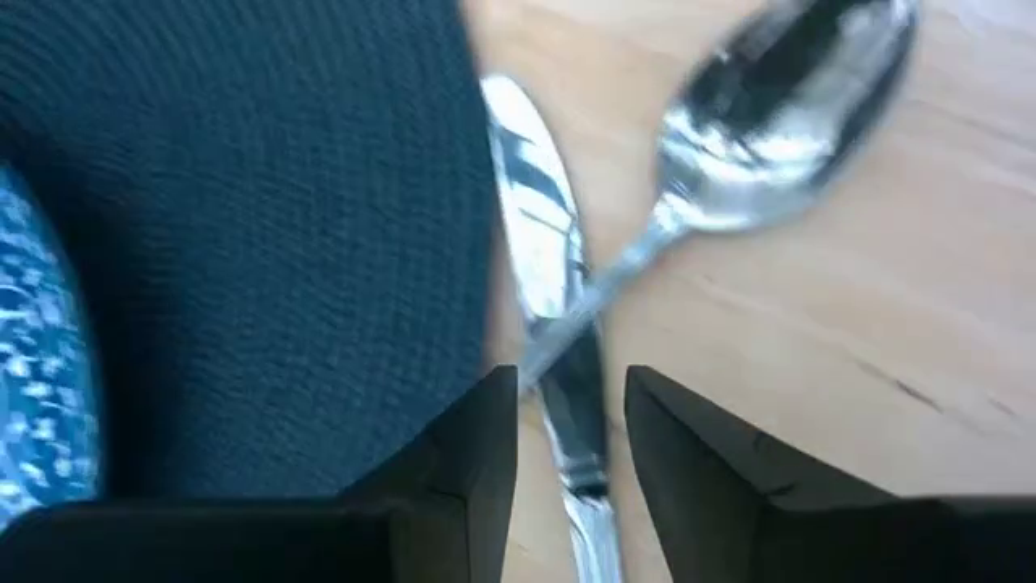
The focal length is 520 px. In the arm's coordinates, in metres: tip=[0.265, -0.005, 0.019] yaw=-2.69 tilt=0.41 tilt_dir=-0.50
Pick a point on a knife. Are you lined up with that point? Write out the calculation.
Knife: at (538, 204)
Spot straight below the gripper: (587, 363)
Offset right in the image ≈ -0.013 m
Offset up in the image ≈ 0.041 m
Image right, in the arm's axes = (cos(yaw), sin(yaw)) = (cos(-2.69), sin(-2.69)) = (-0.900, -0.436)
Image up, in the arm's axes = (-sin(yaw), cos(yaw)) = (0.436, -0.900)
Move = offset right * image right + offset up * image up = -0.013 * (-0.900, -0.436) + 0.041 * (0.436, -0.900) = (0.030, -0.031) m
Goal = tip + move = (0.265, -0.005) + (0.030, -0.031) = (0.295, -0.036) m
Length of the move = sqrt(0.030^2 + (-0.031)^2) = 0.043 m
Lined up (within 0.02 m)? 0.043 >= 0.02, so no
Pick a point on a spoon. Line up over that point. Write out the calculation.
Spoon: at (771, 115)
Spot straight below the gripper: (587, 363)
Offset right in the image ≈ 0.041 m
Offset up in the image ≈ 0.057 m
Image right, in the arm's axes = (cos(yaw), sin(yaw)) = (cos(-2.69), sin(-2.69)) = (-0.900, -0.436)
Image up, in the arm's axes = (-sin(yaw), cos(yaw)) = (0.436, -0.900)
Move = offset right * image right + offset up * image up = 0.041 * (-0.900, -0.436) + 0.057 * (0.436, -0.900) = (-0.012, -0.069) m
Goal = tip + move = (0.265, -0.005) + (-0.012, -0.069) = (0.253, -0.074) m
Length of the move = sqrt((-0.012)^2 + (-0.069)^2) = 0.070 m
Already lined up (within 0.02 m)? 0.070 >= 0.02, so no
